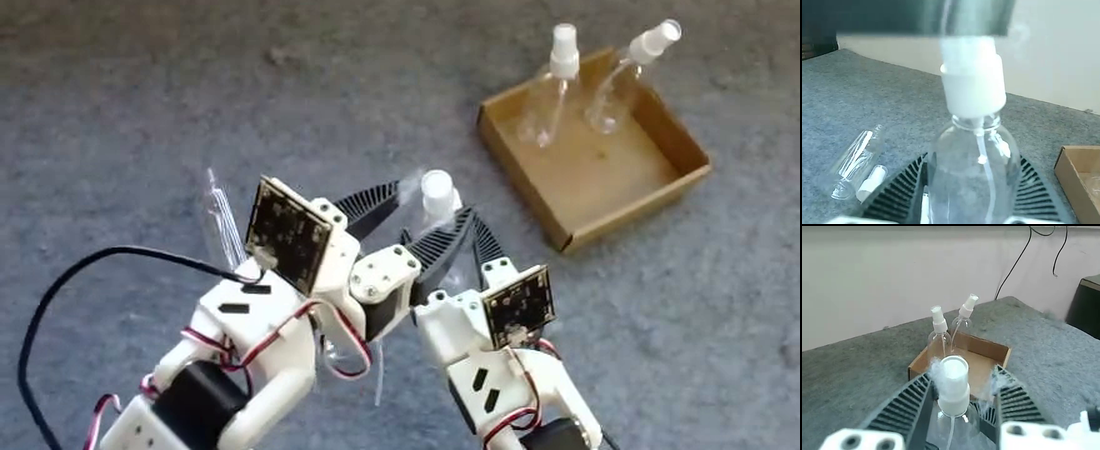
The depth of the spot at (901,68) is 58.0 cm.
The spot at (1047,76) sits 42.0 cm from the camera.
In the real scene, the spot at (1023,49) and the spot at (975,136) are separated by 38.2 cm, point to point.
From the viewpoint of this photo, the spot at (1081,133) is 35.5 cm away.
Measured point to point, the spot at (1047,76) and the spot at (901,68) are 35.8 cm apart.
The camera sees the spot at (1056,33) at a depth of 38.0 cm.
